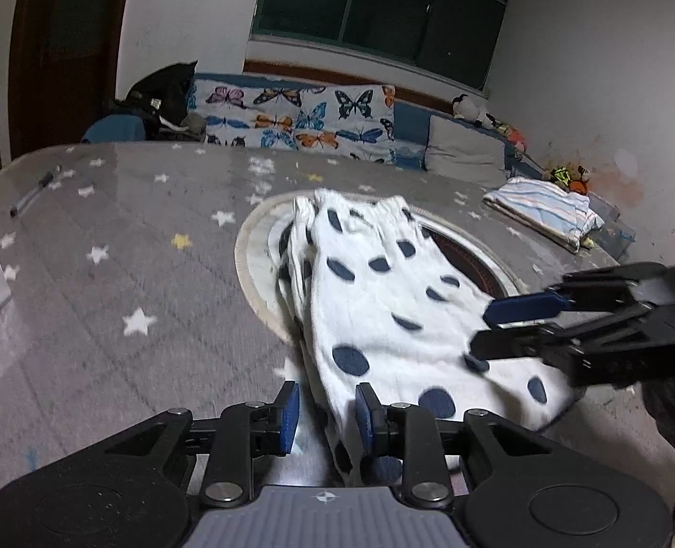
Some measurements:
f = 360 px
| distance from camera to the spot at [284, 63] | 2.2 metres |
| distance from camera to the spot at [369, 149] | 2.0 metres |
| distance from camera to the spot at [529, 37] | 2.1 metres |
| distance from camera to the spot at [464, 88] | 2.7 metres |
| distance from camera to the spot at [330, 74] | 2.3 metres |
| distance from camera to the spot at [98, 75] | 1.6 metres |
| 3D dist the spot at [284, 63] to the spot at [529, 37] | 2.0 metres |
